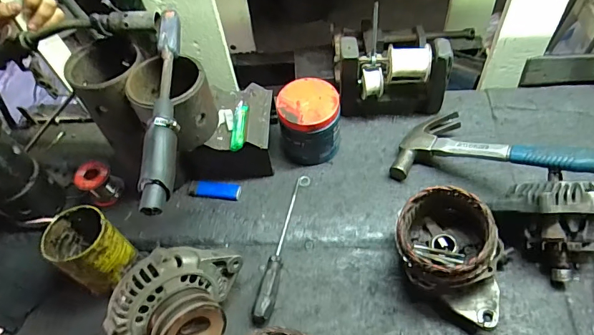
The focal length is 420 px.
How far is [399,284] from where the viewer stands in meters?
0.55

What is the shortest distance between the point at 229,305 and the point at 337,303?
0.14 m

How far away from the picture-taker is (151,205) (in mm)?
374

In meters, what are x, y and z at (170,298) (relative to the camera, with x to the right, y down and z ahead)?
(-0.140, 0.145, 0.470)

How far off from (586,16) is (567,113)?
480 millimetres

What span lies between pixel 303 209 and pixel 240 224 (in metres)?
0.10

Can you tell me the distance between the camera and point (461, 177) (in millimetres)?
638

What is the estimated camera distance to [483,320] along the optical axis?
483mm

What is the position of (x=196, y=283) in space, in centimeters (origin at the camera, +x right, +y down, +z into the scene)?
(-11.8, 13.6, 49.6)

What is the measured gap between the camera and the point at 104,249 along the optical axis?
1.725 feet

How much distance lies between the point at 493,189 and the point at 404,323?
245 mm

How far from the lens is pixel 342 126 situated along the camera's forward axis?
2.365 feet

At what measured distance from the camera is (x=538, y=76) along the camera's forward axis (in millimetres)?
728

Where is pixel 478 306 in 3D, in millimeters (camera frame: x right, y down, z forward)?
(214, 164, 492)

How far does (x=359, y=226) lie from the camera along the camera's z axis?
60.7 cm

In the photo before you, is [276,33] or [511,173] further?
[276,33]

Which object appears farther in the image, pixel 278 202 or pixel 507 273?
pixel 278 202

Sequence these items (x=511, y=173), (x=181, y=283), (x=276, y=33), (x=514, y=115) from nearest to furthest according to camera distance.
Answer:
(x=181, y=283) → (x=511, y=173) → (x=514, y=115) → (x=276, y=33)

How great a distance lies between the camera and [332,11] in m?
2.39

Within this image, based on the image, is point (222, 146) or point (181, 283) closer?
point (181, 283)

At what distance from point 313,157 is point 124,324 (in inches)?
13.53

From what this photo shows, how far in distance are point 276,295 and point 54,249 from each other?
0.945ft

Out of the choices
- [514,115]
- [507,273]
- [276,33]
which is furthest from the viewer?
[276,33]
